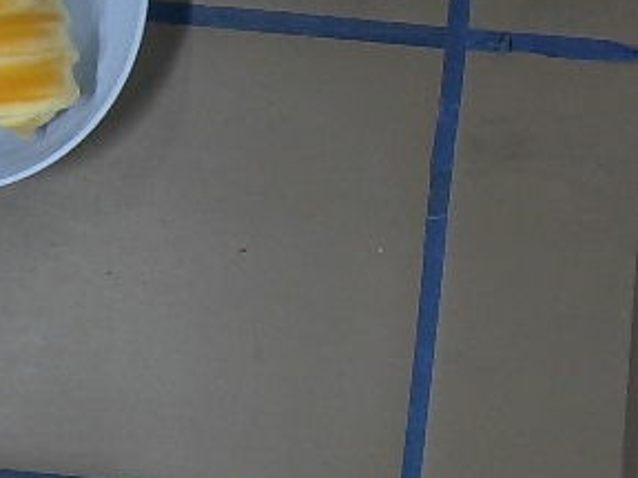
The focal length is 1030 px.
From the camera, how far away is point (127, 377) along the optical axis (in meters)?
0.525

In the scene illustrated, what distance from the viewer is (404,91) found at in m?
0.496

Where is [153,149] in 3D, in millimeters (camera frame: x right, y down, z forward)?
(-79, -43, 513)

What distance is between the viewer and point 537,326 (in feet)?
1.639

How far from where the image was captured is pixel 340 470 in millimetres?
517

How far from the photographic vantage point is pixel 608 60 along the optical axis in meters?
0.484

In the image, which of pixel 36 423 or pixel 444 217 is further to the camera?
pixel 36 423

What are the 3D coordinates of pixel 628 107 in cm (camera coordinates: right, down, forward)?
(14.6, -6.3, 48.5)

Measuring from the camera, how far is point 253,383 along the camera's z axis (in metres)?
0.518

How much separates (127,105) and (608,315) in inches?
10.02

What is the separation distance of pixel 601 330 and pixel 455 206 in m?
0.095

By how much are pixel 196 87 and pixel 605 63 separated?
0.195m

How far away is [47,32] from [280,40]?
10.4 cm

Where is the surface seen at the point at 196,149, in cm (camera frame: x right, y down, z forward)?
(-5.9, -4.3, 51.1)

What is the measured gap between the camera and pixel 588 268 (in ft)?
1.621

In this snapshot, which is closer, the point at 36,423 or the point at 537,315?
the point at 537,315

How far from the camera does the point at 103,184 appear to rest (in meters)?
0.518

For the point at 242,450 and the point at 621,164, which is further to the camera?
the point at 242,450

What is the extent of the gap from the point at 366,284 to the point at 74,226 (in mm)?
146

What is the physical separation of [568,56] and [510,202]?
2.89 inches

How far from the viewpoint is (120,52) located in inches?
19.43
